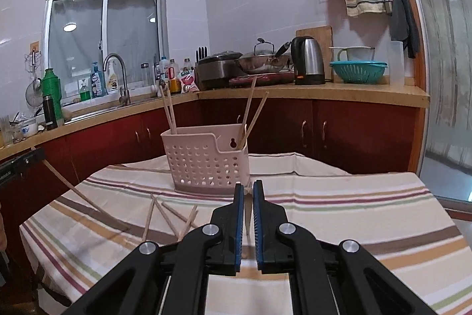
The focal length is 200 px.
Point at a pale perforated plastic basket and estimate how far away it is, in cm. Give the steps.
Location: (205, 162)
Endpoints: (203, 126), (208, 194)
Size in the image = sqrt((208 - 203)**2 + (194 - 126)**2) = 68 px
Actual size ~ 15.3 cm
Depth = focal length * actual size / size in the image = 200 * 15.3 / 68 = 45.0 cm
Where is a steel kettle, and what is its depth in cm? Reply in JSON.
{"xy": [306, 54], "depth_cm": 81.7}
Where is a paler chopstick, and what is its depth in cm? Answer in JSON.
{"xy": [243, 141], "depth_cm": 42.0}
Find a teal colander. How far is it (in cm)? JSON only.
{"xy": [353, 72], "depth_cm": 81.6}
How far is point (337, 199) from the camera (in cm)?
36.8
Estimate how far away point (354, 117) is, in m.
0.610
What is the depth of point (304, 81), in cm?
85.9
